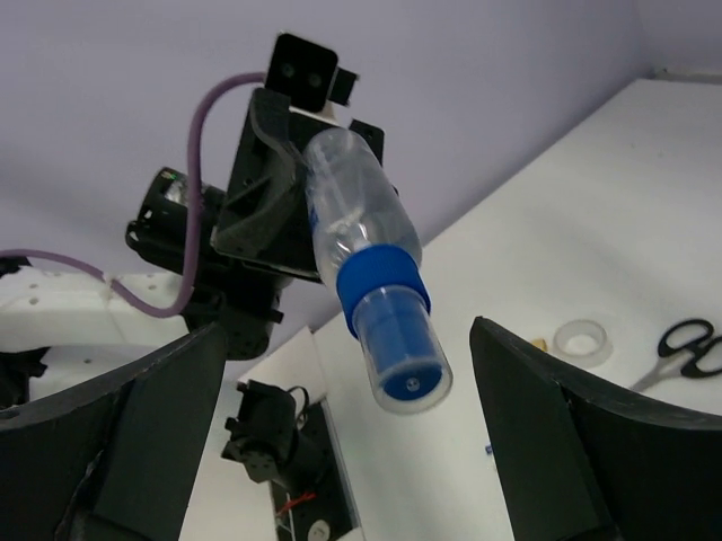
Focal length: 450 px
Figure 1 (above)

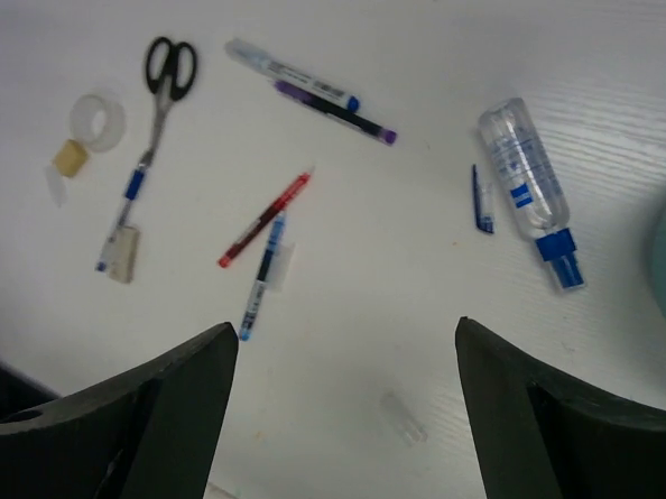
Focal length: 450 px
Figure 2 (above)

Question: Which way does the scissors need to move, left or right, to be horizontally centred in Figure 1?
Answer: left

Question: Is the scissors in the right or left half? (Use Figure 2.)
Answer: left

